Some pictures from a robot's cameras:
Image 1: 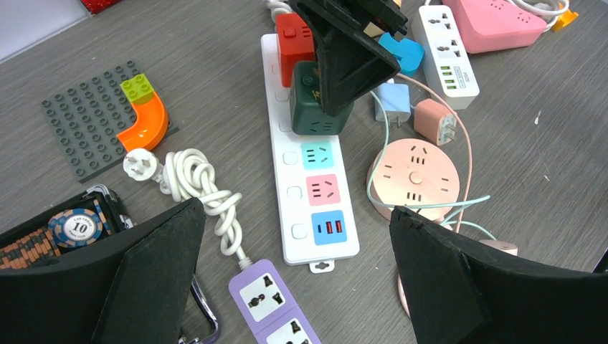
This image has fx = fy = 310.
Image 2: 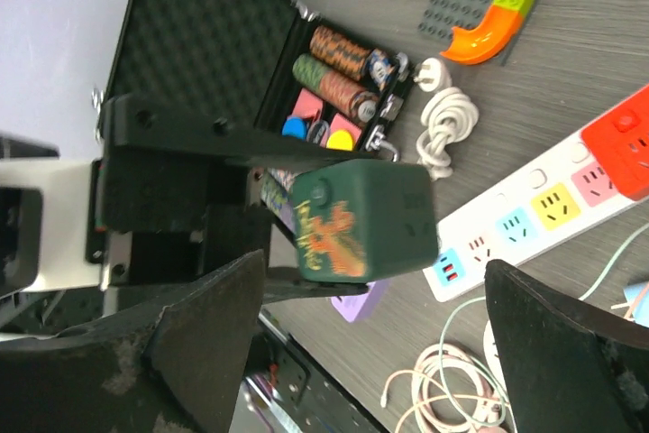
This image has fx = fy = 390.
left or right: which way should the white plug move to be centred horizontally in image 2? left
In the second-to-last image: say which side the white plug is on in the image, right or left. left
